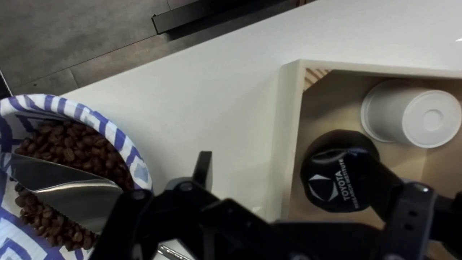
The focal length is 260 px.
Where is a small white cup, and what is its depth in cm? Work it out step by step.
Location: (414, 115)
Opposite edges: (407, 144), (415, 87)
Span in pixels = sqrt((415 - 407)^2 + (144 - 87)^2) = 58 px
Actual span: about 3.7 cm
Distance = focal length * actual span / span in pixels = 260 * 3.7 / 58 = 16.6 cm
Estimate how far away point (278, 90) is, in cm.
21.3
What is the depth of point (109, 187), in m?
0.201
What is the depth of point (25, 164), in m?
0.205
